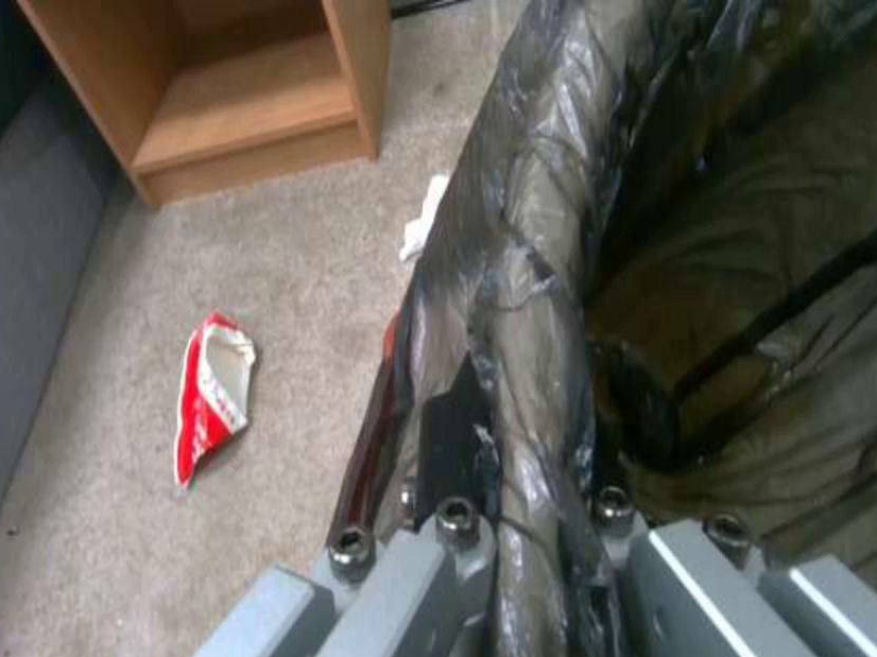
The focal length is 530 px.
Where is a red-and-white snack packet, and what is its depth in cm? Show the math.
Position in the image: (221, 351)
Endpoints: (180, 397), (245, 406)
Size in pixels = √((245 − 180)² + (406 − 397)²) = 66 px
Physical size ≈ 7.8 cm
Distance = focal length × physical size / size in pixels = 530 × 7.8 / 66 = 62.6 cm
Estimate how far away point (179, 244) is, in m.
0.823
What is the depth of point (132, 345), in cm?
74.7
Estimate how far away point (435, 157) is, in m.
0.778
